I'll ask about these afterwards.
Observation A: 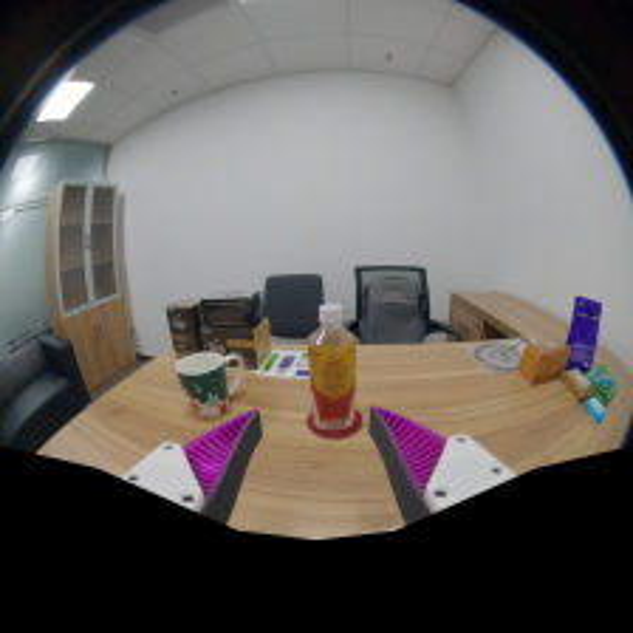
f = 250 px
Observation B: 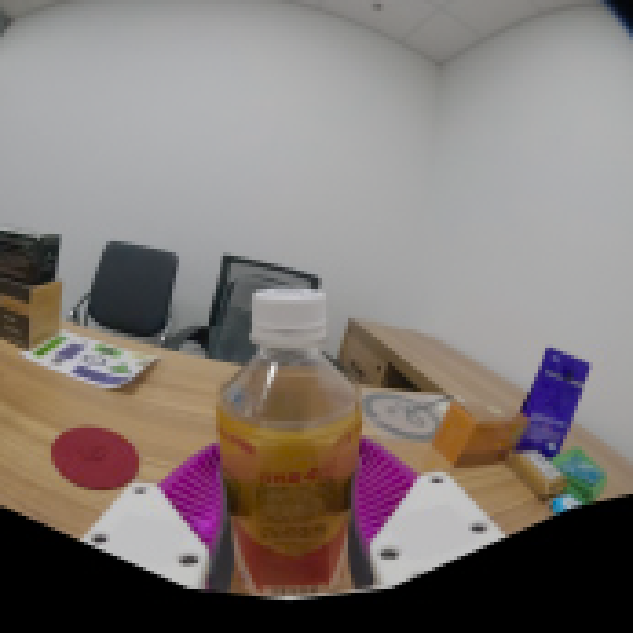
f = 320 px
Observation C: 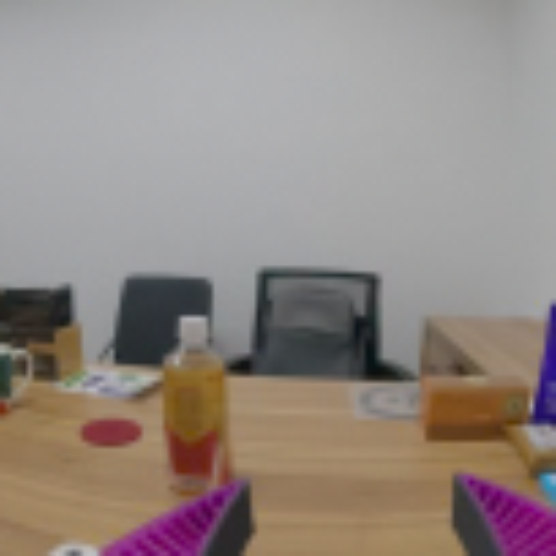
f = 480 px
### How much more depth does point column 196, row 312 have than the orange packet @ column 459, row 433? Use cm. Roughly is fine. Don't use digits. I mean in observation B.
one hundred eleven centimetres

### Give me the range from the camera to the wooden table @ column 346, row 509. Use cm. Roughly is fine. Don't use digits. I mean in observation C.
forty-four centimetres

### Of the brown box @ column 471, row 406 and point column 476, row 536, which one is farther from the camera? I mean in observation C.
the brown box @ column 471, row 406

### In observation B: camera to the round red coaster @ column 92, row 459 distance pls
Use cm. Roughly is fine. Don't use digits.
twenty-one centimetres

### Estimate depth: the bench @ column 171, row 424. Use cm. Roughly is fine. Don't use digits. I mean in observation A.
thirty-three centimetres

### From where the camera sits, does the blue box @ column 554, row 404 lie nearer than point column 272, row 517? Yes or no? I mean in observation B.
no

